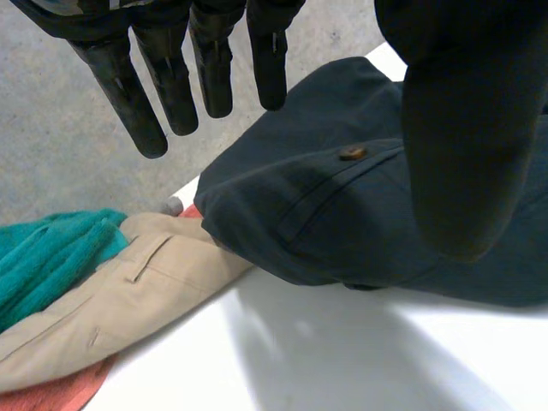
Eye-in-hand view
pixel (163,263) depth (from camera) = 28.2 cm
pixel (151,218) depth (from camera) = 39.5 cm
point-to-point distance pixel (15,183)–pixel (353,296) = 63.9 cm
